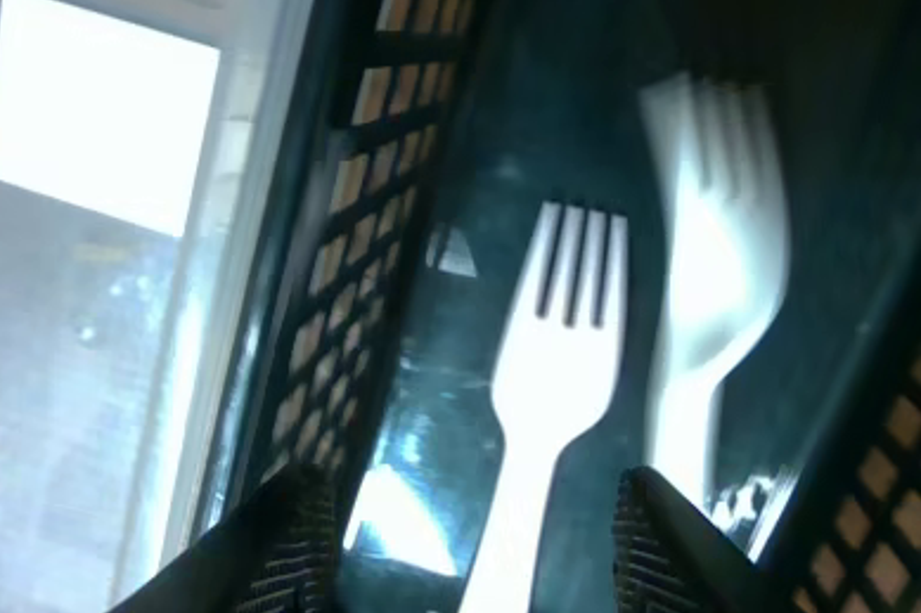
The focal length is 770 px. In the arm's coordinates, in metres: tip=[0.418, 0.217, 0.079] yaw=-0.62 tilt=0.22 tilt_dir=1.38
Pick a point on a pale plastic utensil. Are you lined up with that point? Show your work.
Pale plastic utensil: pixel (704, 119)
Going straight down, the gripper lands at: (501, 325)
Gap right in the picture ≈ 0.041 m
Gap up in the picture ≈ 0.044 m
Picture right, in the arm's axes = (cos(yaw), sin(yaw)) = (cos(-0.62), sin(-0.62)) = (0.814, -0.581)
Picture up, in the arm's axes = (-sin(yaw), cos(yaw)) = (0.581, 0.814)
Move = gap right × picture right + gap up × picture up = 0.041 × (0.814, -0.581) + 0.044 × (0.581, 0.814) = (0.059, 0.012) m
New position = tip + move = (0.418, 0.217) + (0.059, 0.012) = (0.477, 0.229) m
Length of the move = √(0.059² + 0.012²) = 0.060 m
Lined up (within 0.02 m)? 0.060 ≥ 0.02, so no
